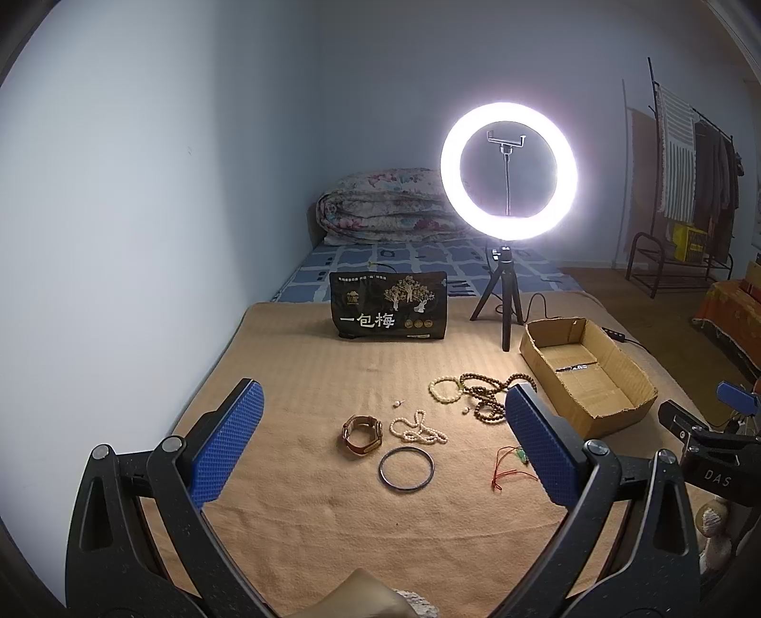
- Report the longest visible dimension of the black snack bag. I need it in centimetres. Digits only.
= 23.7
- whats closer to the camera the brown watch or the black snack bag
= brown watch
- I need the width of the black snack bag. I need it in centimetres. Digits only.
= 13.6
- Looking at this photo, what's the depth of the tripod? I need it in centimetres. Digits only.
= 55.0
